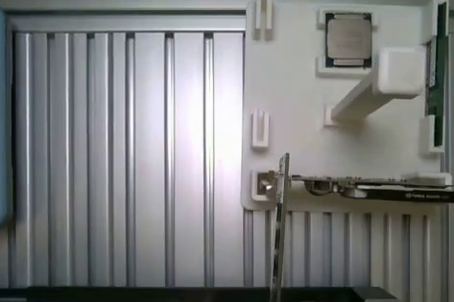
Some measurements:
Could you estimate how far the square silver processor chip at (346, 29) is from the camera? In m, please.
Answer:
0.358 metres
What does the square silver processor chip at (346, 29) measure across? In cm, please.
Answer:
4.2 centimetres
